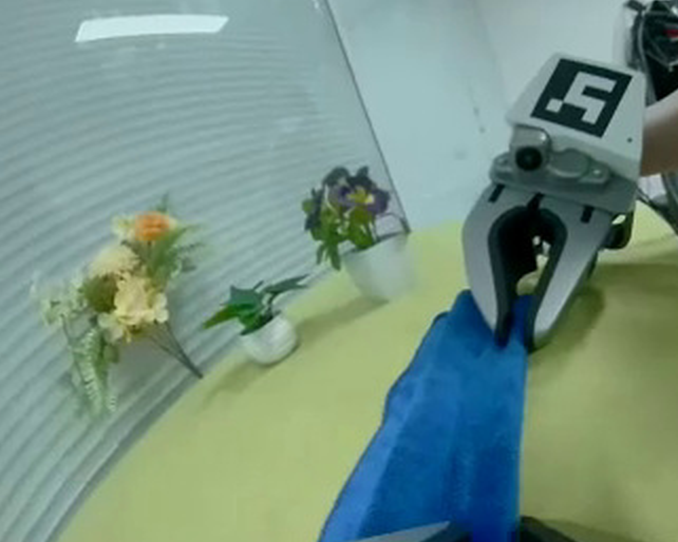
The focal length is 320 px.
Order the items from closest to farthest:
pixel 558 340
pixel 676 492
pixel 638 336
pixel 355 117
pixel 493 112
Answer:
pixel 676 492, pixel 638 336, pixel 558 340, pixel 355 117, pixel 493 112

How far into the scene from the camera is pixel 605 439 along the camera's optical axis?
86mm

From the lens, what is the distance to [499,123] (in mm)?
1993

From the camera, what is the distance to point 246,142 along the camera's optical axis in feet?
2.12

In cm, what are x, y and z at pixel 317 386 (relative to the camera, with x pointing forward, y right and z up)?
(26.7, -2.1, -9.5)

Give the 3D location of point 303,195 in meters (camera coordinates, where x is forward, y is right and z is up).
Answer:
(0.724, -0.077, 0.157)

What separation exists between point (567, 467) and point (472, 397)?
0.184 ft

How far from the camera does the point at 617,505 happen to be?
2.37 inches

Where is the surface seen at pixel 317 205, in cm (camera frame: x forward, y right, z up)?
(38.0, -2.4, 7.2)

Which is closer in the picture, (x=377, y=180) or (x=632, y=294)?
(x=632, y=294)

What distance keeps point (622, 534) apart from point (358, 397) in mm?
186

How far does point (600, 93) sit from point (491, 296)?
5.80 inches

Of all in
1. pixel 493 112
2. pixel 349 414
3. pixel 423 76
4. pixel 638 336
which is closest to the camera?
pixel 638 336

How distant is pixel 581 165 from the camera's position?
0.537ft

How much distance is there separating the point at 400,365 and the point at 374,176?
753 mm

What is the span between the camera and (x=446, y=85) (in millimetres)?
1470

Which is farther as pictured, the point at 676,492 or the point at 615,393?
the point at 615,393

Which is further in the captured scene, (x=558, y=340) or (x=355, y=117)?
(x=355, y=117)

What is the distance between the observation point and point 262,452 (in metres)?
0.22

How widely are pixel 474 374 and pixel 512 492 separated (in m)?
0.07

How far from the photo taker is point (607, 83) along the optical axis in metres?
0.15

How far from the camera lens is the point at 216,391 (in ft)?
1.28

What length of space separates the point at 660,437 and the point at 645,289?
14.2 centimetres
